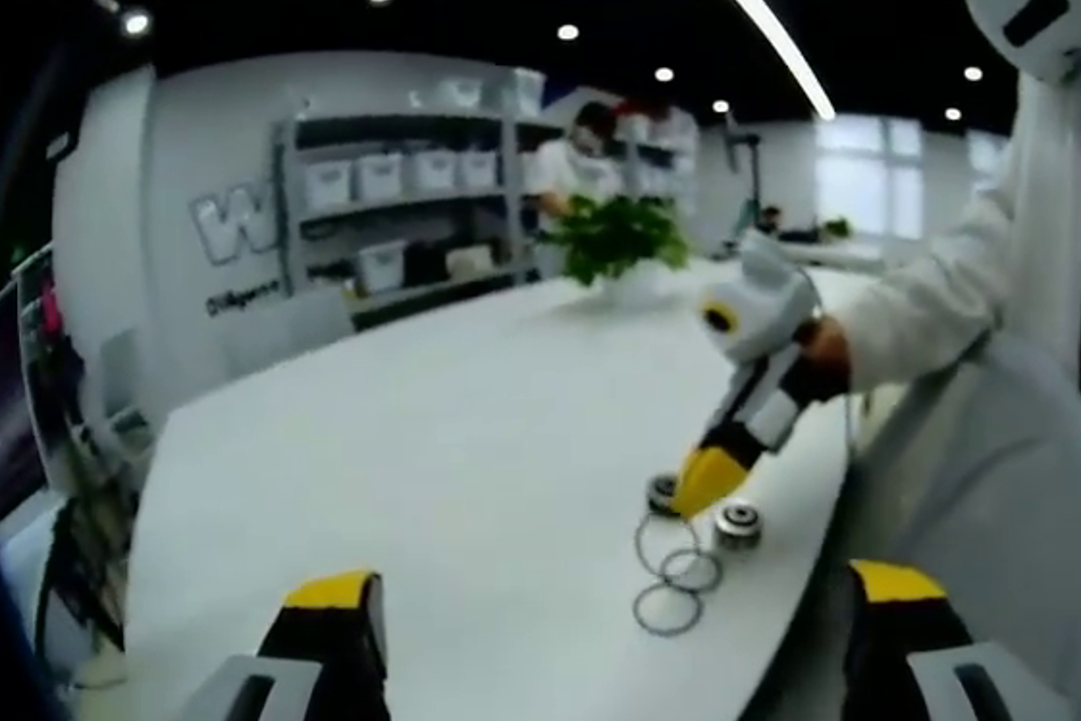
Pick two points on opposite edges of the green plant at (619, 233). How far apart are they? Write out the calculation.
True span ≈ 28.5 cm
Edges: (558, 244), (674, 224)
Span in the image = √((674 - 558)² + (244 - 224)²) = 118 px
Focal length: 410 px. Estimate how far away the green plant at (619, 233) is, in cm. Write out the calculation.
Distance from the camera = focal length × true span / span in the image = 410 × 28.5 / 118 = 99.0 cm
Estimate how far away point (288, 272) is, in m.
1.914
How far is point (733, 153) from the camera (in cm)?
202.4
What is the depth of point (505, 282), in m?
3.125
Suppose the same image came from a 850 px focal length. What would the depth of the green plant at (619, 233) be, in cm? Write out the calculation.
Distance from the camera = focal length × true span / span in the image = 850 × 28.5 / 118 = 205.3 cm
